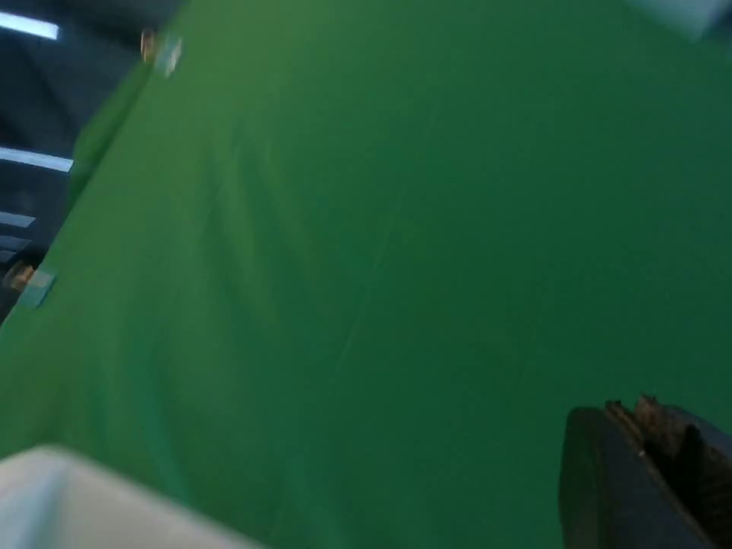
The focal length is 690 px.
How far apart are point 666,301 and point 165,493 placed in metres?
0.444

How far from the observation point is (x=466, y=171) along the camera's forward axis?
0.599 m

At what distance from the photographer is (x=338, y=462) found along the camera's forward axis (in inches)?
21.49

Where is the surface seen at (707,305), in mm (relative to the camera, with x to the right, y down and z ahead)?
(299, 27, 605)

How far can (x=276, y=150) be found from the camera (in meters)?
0.581

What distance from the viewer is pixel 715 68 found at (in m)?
0.637

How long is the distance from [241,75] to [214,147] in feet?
0.220

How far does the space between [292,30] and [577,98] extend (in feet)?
0.850

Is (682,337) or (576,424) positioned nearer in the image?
(576,424)

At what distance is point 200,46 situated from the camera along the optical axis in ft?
1.954

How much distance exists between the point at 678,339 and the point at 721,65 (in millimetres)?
258

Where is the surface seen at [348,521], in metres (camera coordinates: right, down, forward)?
(-0.014, 0.194, 0.538)

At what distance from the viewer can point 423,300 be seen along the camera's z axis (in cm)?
57.7

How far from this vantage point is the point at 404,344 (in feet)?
1.868

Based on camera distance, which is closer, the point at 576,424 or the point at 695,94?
the point at 576,424

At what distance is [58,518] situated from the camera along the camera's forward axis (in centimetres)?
49.1

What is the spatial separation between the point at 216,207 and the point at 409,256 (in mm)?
166

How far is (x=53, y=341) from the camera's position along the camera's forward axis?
0.553 m

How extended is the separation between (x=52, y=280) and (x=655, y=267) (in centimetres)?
51.1

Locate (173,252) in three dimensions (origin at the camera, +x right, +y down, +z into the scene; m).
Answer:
(-0.158, -0.018, 0.568)
